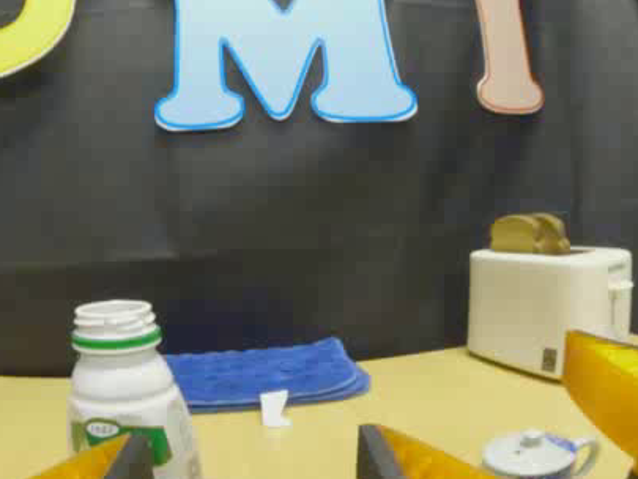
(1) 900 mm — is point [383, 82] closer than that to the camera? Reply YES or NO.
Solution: YES
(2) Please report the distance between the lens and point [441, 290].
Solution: 683 mm
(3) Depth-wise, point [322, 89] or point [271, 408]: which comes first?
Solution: point [271, 408]
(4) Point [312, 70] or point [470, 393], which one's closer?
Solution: point [470, 393]
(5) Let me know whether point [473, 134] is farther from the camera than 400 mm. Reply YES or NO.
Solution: YES
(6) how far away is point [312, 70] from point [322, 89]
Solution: 35 mm
